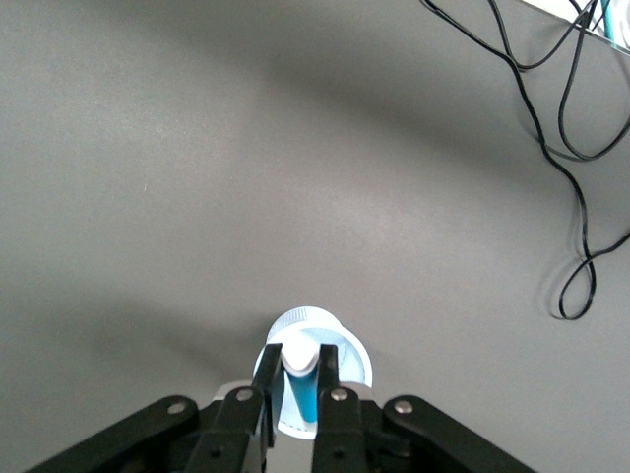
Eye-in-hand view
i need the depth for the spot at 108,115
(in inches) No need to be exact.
15 inches
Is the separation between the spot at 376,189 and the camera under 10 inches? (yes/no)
no
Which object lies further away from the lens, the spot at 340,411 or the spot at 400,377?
the spot at 400,377
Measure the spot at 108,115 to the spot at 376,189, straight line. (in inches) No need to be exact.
11 inches
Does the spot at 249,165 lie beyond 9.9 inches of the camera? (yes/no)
yes
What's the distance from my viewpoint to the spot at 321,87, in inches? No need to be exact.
15 inches
